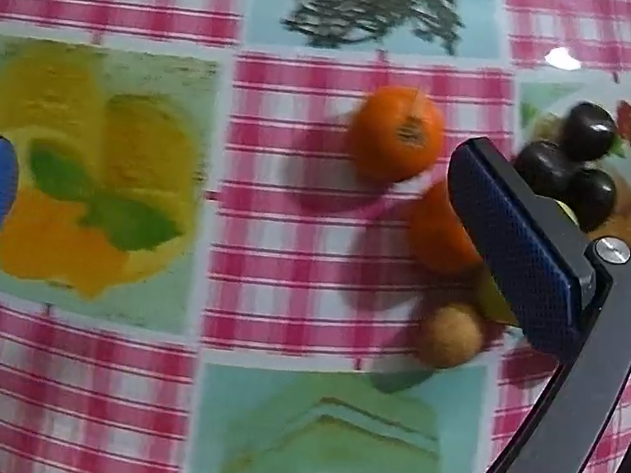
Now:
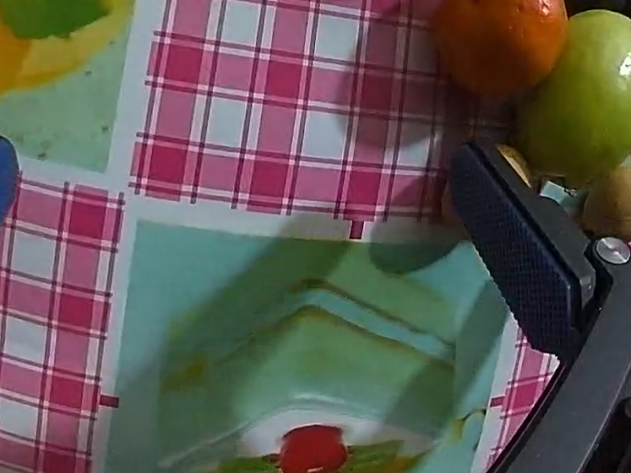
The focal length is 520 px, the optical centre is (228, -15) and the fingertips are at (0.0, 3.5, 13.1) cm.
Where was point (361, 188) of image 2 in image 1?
[362, 337]
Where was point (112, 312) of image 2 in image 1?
[188, 422]
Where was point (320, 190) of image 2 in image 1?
[332, 340]
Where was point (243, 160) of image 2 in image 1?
[278, 323]
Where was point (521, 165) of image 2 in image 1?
[476, 316]
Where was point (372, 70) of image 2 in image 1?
[365, 259]
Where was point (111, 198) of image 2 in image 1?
[187, 350]
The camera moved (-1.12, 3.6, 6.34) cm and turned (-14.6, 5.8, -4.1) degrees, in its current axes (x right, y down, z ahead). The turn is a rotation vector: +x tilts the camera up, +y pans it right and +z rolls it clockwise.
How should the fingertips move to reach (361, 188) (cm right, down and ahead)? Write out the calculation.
In image 1: (362, 337)
Lens distortion: too large to triangulate
Estimated depth ≈ 12.5 cm
Right of the camera ≈ 3.5 cm
Down from the camera ≈ 5.3 cm
From the fingertips = (right, down, depth) - fingertips = (3.5, 5.3, 12.5) - (0.0, 3.5, 13.1) = (3.5, 1.8, -0.6) cm
Would the fingertips close on that exact spot? maybe
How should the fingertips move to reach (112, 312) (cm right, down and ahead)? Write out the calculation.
In image 1: (188, 422)
Lens distortion: too large to triangulate
Estimated depth ≈ 11.2 cm
Right of the camera ≈ -3.0 cm
Down from the camera ≈ 8.4 cm
From the fingertips = (right, down, depth) - fingertips = (-3.0, 8.4, 11.2) - (0.0, 3.5, 13.1) = (-3.0, 4.9, -1.9) cm
Would the fingertips close on that exact spot? no
